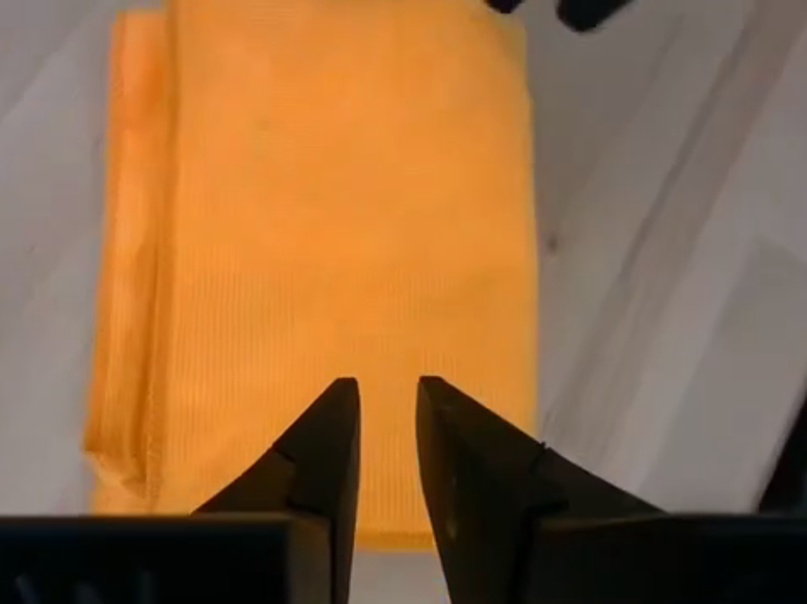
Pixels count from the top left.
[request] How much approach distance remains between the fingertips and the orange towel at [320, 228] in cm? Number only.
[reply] 10.9
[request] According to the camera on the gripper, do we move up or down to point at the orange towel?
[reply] up
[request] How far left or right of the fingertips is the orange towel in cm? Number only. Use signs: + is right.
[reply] -1.3
